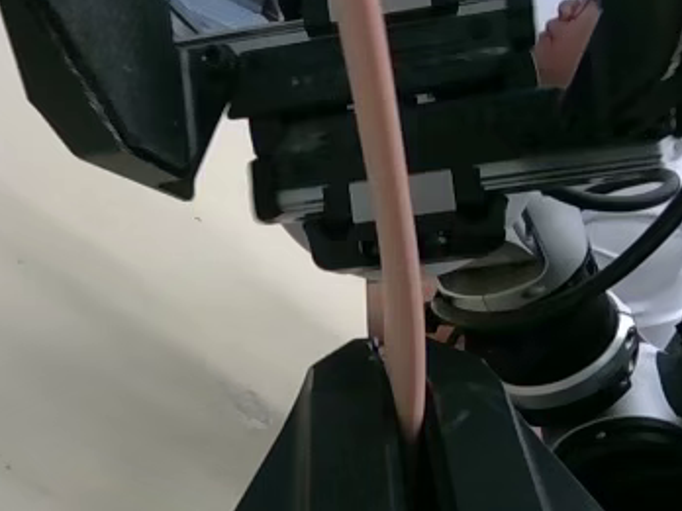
What distance separates the spot at (379, 451) from the camera? [millimetres] Digits only. 66
What distance separates the spot at (26, 361) from the camera? [millimetres] Digits only. 248
What distance separates the spot at (430, 16) from the camera? [millimetres] Digits only. 143
